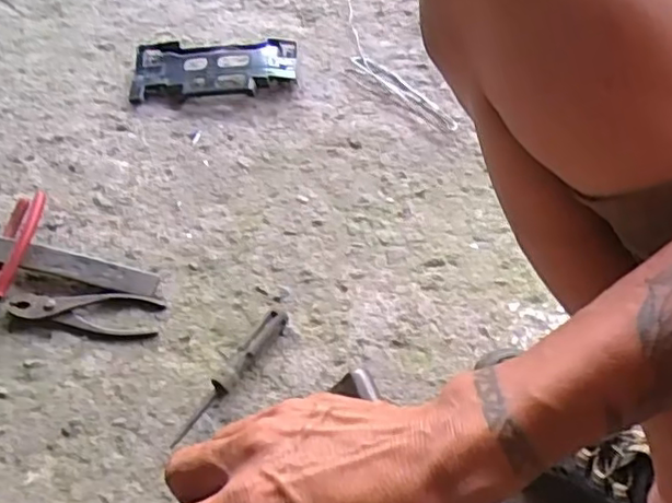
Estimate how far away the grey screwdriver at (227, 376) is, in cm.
59.9
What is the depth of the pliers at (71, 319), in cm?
65.1
